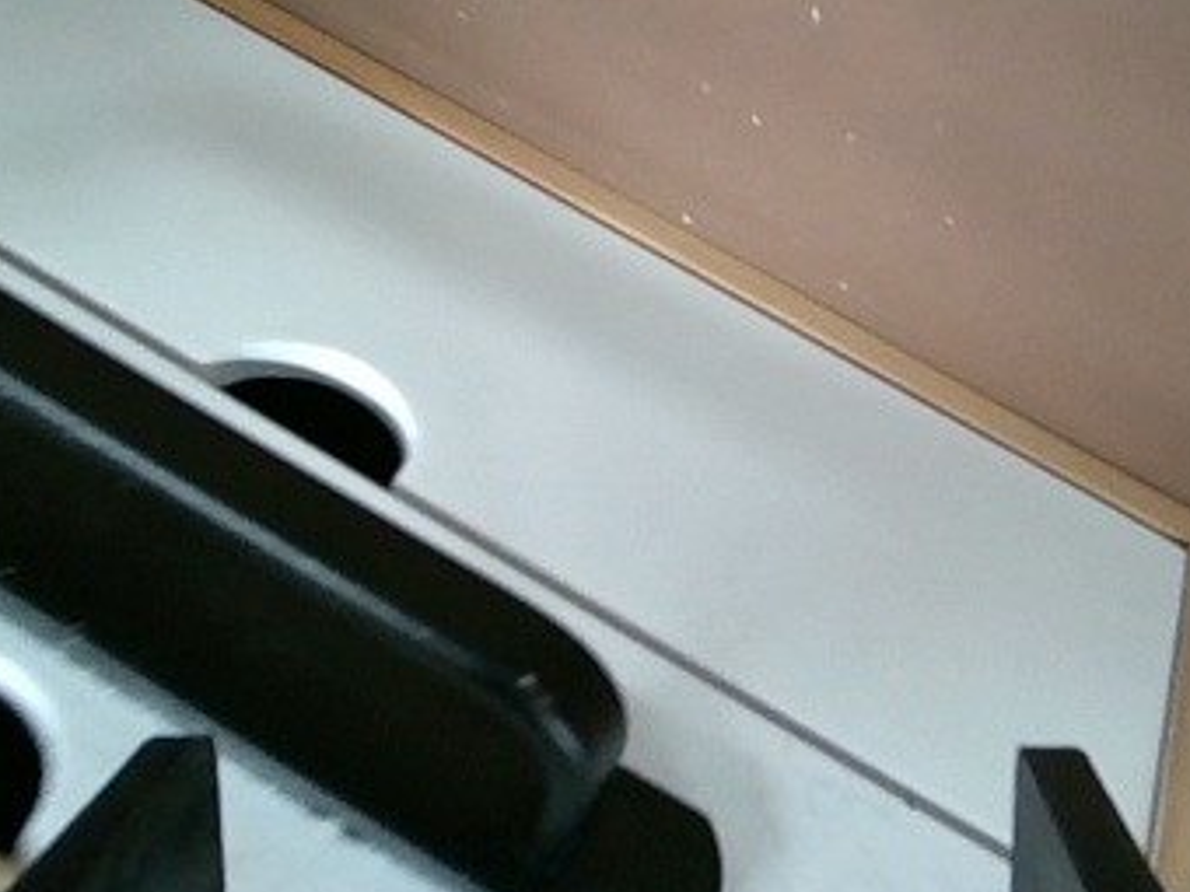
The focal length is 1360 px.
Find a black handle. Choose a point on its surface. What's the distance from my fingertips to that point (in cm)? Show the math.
Where the fingertips would meet: pixel (630, 774), depth ~ 16.4 cm
Black handle: pixel (411, 687), depth ~ 19.5 cm
Forward = object depth - fingertip depth = 19.5 - 16.4 = 3.1 cm
Right of the fingertips ~ -3.4 cm
Down from the fingertips ~ -0.1 cm
Distance = sqrt(forward**2 + right**2 + down**2) = sqrt(3.1**2 + (-3.4)**2 + (-0.1)**2) = 4.6 cm
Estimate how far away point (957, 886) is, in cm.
21.4
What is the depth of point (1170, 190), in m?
0.27
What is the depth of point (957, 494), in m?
0.28
